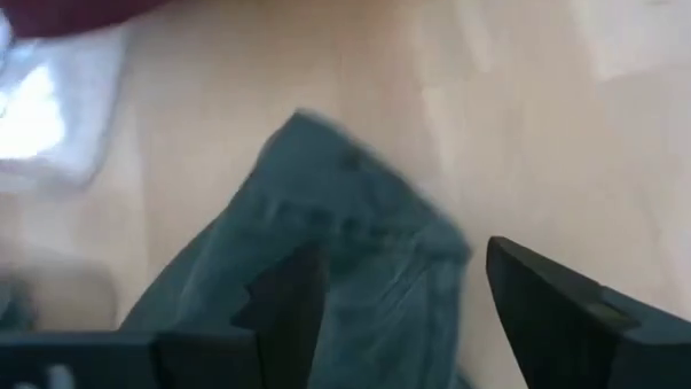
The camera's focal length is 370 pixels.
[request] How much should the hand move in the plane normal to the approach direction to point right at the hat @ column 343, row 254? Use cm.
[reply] The gripper should go 2 cm to the left and 4 cm down.
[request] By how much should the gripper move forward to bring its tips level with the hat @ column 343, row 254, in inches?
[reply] Roughly 3 in.
